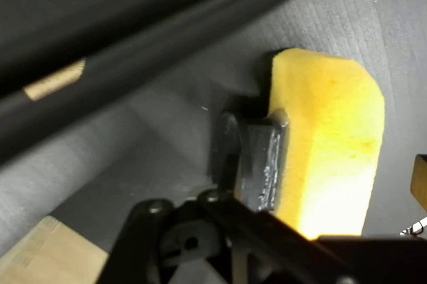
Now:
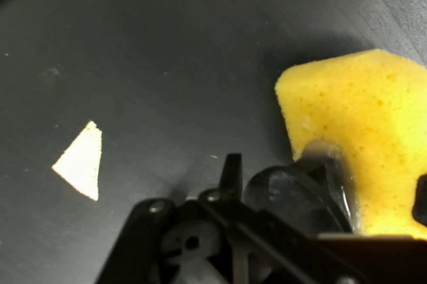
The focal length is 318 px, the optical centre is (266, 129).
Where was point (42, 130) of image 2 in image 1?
[11, 28]
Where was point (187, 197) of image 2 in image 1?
[163, 142]
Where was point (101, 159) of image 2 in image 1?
[78, 81]
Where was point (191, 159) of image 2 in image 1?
[180, 106]
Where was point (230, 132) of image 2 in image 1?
[226, 91]
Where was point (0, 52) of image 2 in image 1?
out of view
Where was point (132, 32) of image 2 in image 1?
out of view
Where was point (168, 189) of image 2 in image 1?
[146, 130]
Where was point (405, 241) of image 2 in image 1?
on the gripper
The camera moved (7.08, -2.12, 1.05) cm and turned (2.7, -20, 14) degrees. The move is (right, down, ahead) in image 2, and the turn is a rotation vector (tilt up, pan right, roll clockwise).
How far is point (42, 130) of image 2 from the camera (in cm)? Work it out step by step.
Match in image 1: (11, 28)
Lens distortion: small
Corrected for the turn = (11, 28) rotated by (-2.7, 20, -14) degrees = (148, 101)
Disparity in x = 148 - 42 = 106 px
Pixels from centre = 148 - 266 = -118 px
Depth = (focal length · move right - pixels from centre · move ahead) / disparity = (318 · 7.08 - (-118) · 1.05) / 106 = (2251.44 - (-123.9)) / 106 = 2375.34 / 106 = 22.4 cm
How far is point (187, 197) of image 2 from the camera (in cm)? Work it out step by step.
Match in image 1: (163, 142)
Lens distortion: small
Corrected for the turn = (163, 142) rotated by (-2.7, 20, -14) degrees = (284, 166)
Disparity in x = 284 - 187 = 97 px
Pixels from centre = 284 - 266 = 18 px
Depth = (focal length · move right - pixels from centre · move ahead) / disparity = (318 · 7.08 - 18 · 1.05) / 97 = (2251.44 - 18.9) / 97 = 2232.54 / 97 = 23.0 cm
